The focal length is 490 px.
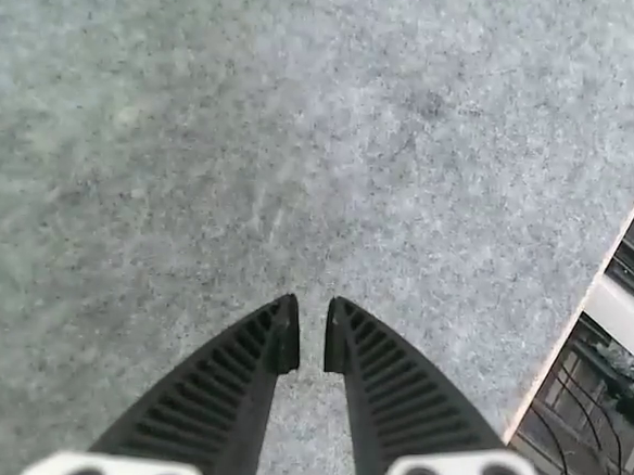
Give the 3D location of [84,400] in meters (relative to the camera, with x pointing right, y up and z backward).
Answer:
(-0.069, -0.049, -0.150)

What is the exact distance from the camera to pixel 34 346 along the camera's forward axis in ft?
0.488

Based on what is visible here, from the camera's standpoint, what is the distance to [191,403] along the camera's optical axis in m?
0.090

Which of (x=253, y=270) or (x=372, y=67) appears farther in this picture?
(x=372, y=67)

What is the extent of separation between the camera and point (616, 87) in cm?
22.1

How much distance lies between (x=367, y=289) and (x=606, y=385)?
3.747ft

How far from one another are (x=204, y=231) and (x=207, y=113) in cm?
4.1

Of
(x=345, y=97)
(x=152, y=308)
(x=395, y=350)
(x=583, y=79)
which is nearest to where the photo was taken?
(x=395, y=350)

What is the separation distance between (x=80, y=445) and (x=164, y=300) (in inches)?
1.87

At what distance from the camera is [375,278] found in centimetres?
17.8

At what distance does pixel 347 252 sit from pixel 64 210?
93 mm

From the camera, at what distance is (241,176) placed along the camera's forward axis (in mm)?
171

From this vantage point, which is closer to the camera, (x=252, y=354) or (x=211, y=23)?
(x=252, y=354)

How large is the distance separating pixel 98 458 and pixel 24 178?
0.111 metres

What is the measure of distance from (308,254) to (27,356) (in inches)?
3.57

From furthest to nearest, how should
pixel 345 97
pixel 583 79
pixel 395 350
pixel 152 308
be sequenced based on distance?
pixel 583 79, pixel 345 97, pixel 152 308, pixel 395 350

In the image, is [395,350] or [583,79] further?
[583,79]

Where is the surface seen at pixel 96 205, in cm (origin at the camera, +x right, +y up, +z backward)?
(-7.0, 1.0, -15.8)

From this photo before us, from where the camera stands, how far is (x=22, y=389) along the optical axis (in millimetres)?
146

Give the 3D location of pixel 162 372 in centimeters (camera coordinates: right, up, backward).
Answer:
(-4.8, -4.2, -15.6)

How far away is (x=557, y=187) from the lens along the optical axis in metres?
0.205

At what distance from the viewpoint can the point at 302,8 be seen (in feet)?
0.609

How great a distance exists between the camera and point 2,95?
156mm
